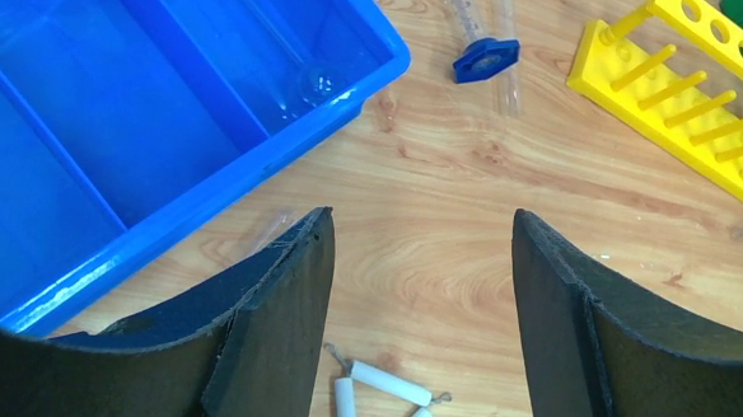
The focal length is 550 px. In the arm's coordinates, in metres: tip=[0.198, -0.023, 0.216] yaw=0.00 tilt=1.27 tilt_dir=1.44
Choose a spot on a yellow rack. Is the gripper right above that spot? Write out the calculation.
Yellow rack: pixel (621, 76)
Where the gripper would land: (288, 293)
Error right in the image ≈ 0.260 m
Error up in the image ≈ 0.191 m
Image right, in the arm's axes = (cos(yaw), sin(yaw)) = (cos(0.00), sin(0.00)) = (1.000, 0.000)
Image up, in the arm's axes = (-sin(yaw), cos(yaw)) = (0.000, 1.000)
Move = error right · image right + error up · image up = 0.260 · (1.000, 0.000) + 0.191 · (0.000, 1.000) = (0.260, 0.191) m
New position = tip + move = (0.198, -0.023) + (0.260, 0.191) = (0.458, 0.168) m
Distance to move = √(0.260² + 0.191²) = 0.323 m
Lined up (within 0.02 m)? 0.323 ≥ 0.02, so no
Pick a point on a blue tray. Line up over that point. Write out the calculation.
Blue tray: pixel (138, 40)
Where the gripper would land: (288, 293)
Error right in the image ≈ -0.107 m
Error up in the image ≈ 0.148 m
Image right, in the arm's axes = (cos(yaw), sin(yaw)) = (cos(0.00), sin(0.00)) = (1.000, 0.000)
Image up, in the arm's axes = (-sin(yaw), cos(yaw)) = (0.000, 1.000)
Move = error right · image right + error up · image up = -0.107 · (1.000, 0.000) + 0.148 · (0.000, 1.000) = (-0.107, 0.148) m
New position = tip + move = (0.198, -0.023) + (-0.107, 0.148) = (0.091, 0.125) m
Distance to move = √((-0.107)² + 0.148²) = 0.183 m
Lined up before the move (within 0.02 m)? 0.183 ≥ 0.02, so no
